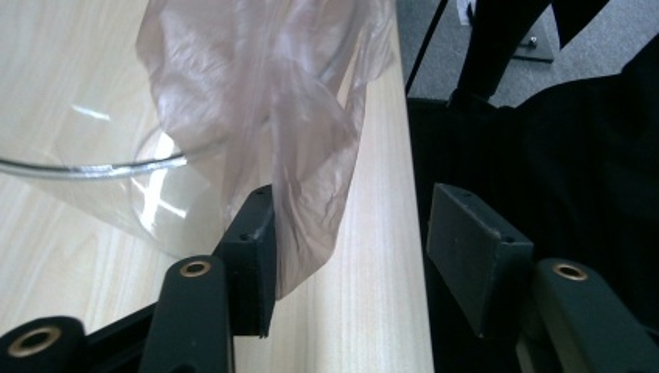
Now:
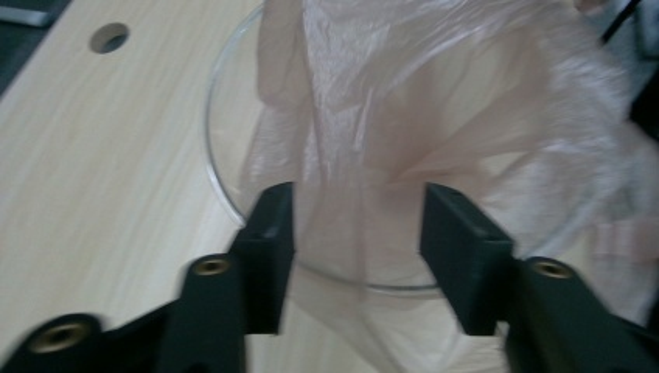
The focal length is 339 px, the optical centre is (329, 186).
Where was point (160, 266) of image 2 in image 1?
out of view
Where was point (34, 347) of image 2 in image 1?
on the gripper
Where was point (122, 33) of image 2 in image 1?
out of view
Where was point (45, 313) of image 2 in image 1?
out of view
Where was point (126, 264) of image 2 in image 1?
out of view
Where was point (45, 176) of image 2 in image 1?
out of view
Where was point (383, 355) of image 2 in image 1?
hidden
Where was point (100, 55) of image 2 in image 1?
out of view
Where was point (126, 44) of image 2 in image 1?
out of view
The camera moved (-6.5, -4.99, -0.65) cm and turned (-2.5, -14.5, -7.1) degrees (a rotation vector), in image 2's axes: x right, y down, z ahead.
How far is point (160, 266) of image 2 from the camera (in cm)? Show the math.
Match in image 1: out of view, so can't triangulate
Depth ≈ 28.4 cm
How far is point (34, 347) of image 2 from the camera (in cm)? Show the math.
Match in image 1: it moves with the camera, so can't triangulate
Depth ≈ 5.3 cm
